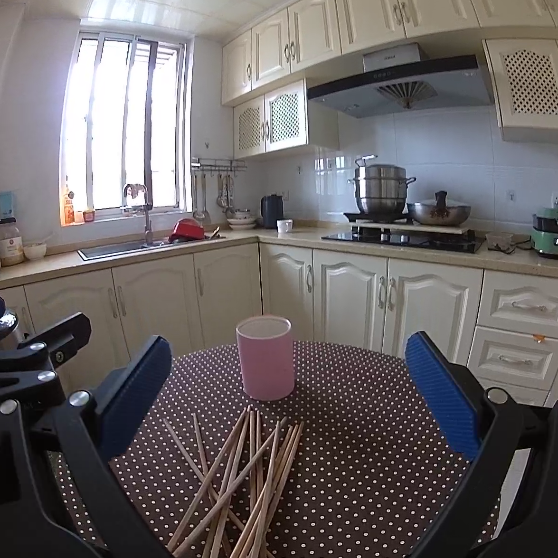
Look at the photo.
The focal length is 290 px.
Is the pink cylindrical cup narrow enough for fingers limited to a 0.032 m opening? no
which way does the pink cylindrical cup need to move to get to the brown polka-dot cloth at <358, 434>? left or right? right
